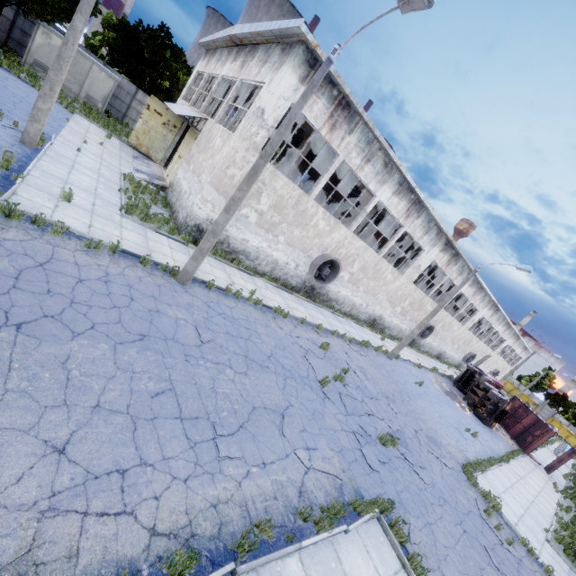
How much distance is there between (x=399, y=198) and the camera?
18781mm

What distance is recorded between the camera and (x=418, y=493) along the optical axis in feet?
31.0

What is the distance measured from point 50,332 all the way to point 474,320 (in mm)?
41785

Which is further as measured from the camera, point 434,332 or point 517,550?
point 434,332

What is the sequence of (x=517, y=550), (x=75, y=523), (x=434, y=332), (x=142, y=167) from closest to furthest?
(x=75, y=523)
(x=517, y=550)
(x=142, y=167)
(x=434, y=332)

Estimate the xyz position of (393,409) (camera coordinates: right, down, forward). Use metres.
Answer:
(5.03, 5.80, 13.70)

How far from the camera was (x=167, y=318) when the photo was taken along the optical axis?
8391 mm

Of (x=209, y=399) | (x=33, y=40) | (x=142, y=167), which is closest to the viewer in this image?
(x=209, y=399)

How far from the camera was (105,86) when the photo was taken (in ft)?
78.8

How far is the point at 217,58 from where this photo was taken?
20.8 metres

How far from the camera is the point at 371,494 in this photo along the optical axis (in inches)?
311

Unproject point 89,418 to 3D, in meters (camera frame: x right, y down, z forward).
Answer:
(-3.33, 2.20, 4.84)

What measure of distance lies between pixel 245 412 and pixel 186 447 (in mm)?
1977

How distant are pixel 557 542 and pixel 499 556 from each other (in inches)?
301

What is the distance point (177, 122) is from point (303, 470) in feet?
78.5

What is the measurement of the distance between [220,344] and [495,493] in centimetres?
1515

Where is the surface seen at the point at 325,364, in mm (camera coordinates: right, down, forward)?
(1677, 3455, 12930)

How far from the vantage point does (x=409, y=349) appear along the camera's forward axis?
3045 cm

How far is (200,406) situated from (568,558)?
18.7m

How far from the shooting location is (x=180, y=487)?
4.89m

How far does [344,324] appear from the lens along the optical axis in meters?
21.2

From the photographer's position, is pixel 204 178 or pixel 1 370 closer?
pixel 1 370

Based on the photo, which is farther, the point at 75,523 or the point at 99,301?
the point at 99,301
